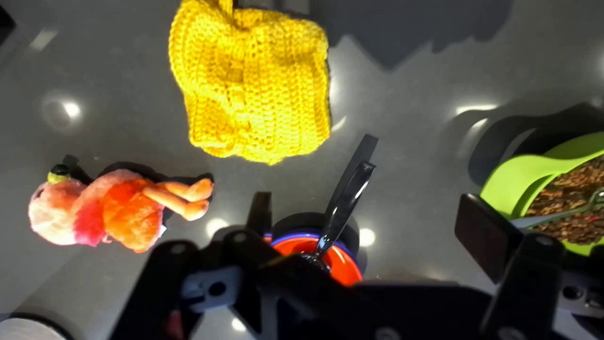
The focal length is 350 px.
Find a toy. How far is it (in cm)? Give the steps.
Location: (82, 214)
Edge pixels: (30, 201), (199, 217)
Size in the image = sqrt((199 - 30)**2 + (217 - 201)**2) = 170 px
True size ~ 20.4 cm
Depth = focal length * true size / size in the image = 350 * 20.4 / 170 = 42.0 cm
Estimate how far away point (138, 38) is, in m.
0.385
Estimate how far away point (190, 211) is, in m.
0.433
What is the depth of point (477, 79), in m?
0.364
